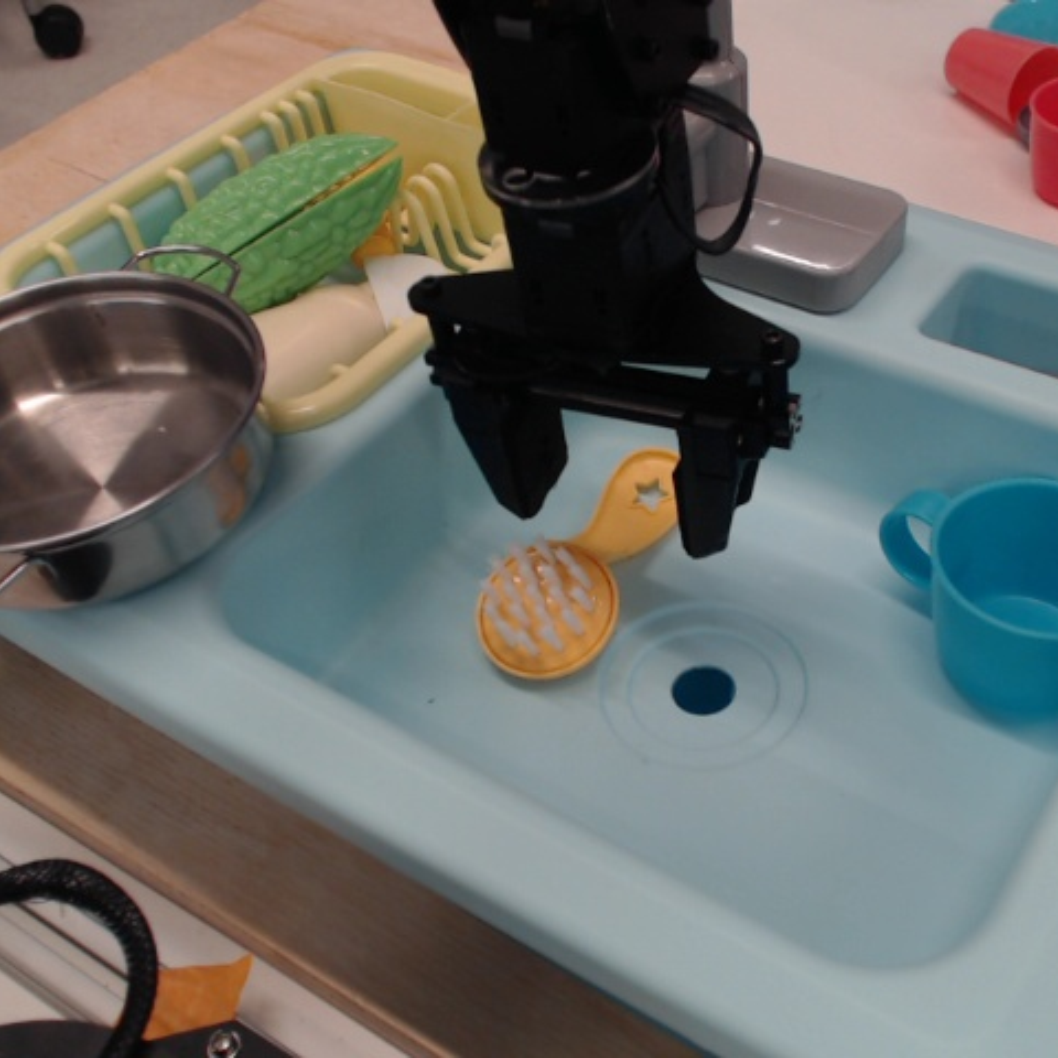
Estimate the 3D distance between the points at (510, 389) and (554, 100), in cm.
9.5
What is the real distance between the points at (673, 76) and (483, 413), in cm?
10.3
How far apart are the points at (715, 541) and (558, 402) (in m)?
0.054
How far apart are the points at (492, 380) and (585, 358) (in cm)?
3.4
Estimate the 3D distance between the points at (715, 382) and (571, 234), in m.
0.051
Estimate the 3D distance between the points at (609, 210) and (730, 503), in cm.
8.6
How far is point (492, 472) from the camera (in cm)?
36.1
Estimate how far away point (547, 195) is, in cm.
28.1
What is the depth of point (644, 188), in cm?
28.7
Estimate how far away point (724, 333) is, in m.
0.316
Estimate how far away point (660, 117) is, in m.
0.280
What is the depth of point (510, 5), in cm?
26.7
